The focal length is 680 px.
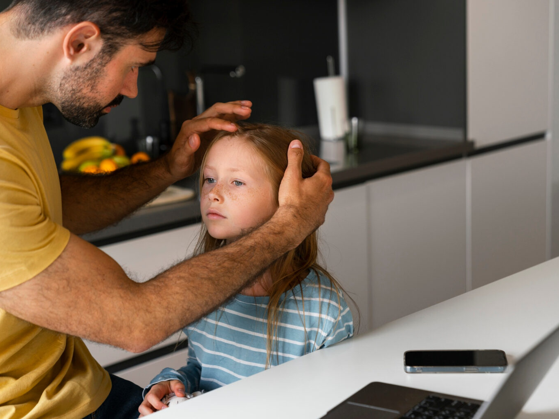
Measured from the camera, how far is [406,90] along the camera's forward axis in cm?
300

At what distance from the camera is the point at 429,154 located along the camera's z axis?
2656mm

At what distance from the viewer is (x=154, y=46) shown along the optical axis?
1137 millimetres

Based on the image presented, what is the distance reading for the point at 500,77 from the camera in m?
2.96

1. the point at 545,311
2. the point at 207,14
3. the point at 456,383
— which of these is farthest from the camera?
the point at 207,14

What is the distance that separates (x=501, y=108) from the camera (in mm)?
2996

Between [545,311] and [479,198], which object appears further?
[479,198]

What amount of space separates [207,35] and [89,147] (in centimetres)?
69

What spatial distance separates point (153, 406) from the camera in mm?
1175

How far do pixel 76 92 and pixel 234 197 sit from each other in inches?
13.4

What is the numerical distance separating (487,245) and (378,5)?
1.17 metres

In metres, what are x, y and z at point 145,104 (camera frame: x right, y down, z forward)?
(-0.51, -0.40, 2.57)

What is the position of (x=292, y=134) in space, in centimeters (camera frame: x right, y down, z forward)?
(3, -16, 147)

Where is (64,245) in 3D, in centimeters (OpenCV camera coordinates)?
(-29, 5, 93)

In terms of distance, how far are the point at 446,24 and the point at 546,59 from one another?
665 millimetres

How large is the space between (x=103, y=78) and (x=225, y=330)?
50cm

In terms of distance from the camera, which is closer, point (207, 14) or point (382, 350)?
point (382, 350)

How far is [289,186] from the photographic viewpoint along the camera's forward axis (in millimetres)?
1135

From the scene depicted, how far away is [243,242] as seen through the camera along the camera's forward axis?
107 cm

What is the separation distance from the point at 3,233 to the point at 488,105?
2.47 m

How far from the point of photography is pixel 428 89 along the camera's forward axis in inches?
115

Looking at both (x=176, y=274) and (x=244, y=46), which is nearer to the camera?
(x=176, y=274)

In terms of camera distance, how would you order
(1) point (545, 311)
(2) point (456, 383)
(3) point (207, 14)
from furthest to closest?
(3) point (207, 14) > (1) point (545, 311) > (2) point (456, 383)
